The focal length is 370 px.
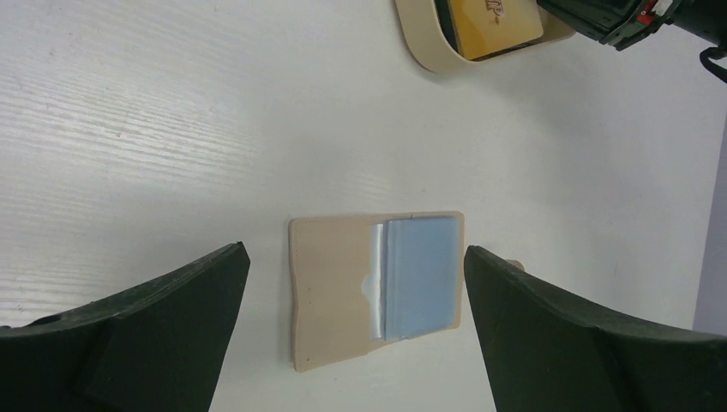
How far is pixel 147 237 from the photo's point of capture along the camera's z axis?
208 mm

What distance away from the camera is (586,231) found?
1.459 feet

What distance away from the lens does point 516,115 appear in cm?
36.3

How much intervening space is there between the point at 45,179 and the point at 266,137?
11.5cm

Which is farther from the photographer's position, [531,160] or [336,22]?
[531,160]

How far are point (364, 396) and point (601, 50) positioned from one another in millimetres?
457

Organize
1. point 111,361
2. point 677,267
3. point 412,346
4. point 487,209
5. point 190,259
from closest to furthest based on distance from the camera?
point 111,361, point 190,259, point 412,346, point 487,209, point 677,267

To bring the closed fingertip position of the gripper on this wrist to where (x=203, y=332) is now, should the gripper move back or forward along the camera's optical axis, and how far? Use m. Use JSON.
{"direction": "back", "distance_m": 0.039}

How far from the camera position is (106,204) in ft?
0.648

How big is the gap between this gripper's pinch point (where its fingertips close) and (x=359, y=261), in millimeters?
133

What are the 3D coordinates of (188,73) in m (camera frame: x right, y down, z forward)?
(-0.104, -0.079, 0.213)

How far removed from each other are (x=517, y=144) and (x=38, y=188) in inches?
14.41

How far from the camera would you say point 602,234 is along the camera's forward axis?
464 millimetres

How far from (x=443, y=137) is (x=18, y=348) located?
299 millimetres

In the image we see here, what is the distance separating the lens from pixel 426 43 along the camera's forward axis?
267mm

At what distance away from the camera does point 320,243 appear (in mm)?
263

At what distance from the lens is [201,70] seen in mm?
217

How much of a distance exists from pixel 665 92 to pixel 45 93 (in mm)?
689

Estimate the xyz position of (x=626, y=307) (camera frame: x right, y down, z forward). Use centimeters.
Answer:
(35.9, 13.6, 51.3)

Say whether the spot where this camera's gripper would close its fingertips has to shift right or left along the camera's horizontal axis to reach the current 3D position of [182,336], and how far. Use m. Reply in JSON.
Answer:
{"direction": "left", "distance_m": 0.045}

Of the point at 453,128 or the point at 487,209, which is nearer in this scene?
the point at 453,128

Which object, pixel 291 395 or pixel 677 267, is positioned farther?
pixel 677 267

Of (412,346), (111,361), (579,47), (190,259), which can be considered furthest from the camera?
(579,47)

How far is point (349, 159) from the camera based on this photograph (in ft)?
0.890

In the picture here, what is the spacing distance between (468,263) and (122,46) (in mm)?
208

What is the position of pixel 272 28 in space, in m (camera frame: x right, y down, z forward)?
(-0.062, -0.116, 0.236)

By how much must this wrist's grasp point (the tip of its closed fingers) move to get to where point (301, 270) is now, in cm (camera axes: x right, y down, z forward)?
(-4.2, 2.5, 10.7)
